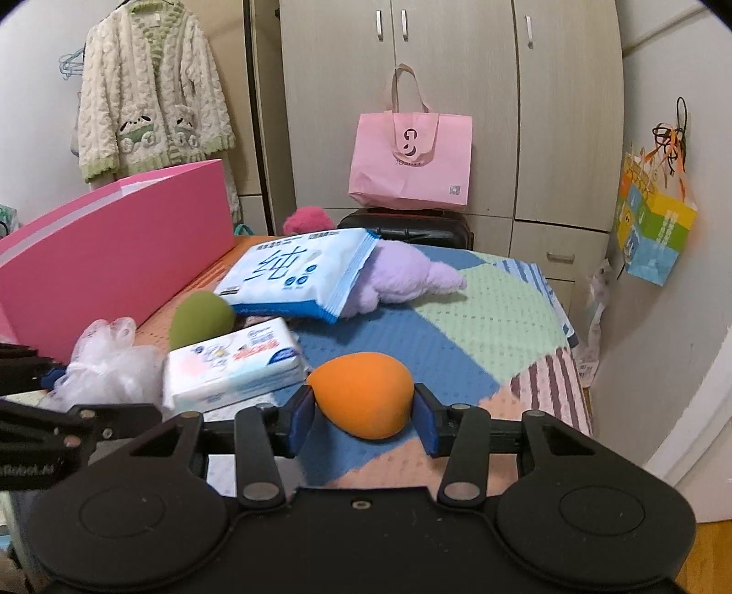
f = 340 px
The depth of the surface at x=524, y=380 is 0.186 m.
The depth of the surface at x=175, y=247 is 0.291 m.
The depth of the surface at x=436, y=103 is 0.806 m.
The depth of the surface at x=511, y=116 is 0.768 m.
